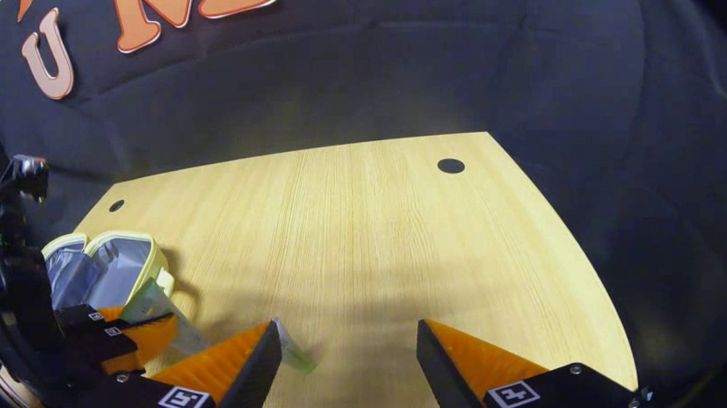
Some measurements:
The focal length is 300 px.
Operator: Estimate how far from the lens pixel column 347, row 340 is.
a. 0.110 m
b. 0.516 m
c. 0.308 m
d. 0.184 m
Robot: c.
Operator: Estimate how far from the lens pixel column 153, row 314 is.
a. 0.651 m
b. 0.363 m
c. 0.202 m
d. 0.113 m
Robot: c.
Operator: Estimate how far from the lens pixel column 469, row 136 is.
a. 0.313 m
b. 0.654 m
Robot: b.
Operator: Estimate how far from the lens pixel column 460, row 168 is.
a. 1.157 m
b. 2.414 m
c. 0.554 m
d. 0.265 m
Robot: c.
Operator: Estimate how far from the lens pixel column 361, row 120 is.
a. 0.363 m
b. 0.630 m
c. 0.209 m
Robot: b.
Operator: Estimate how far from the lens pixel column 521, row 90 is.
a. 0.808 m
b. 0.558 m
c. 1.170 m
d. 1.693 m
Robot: b.
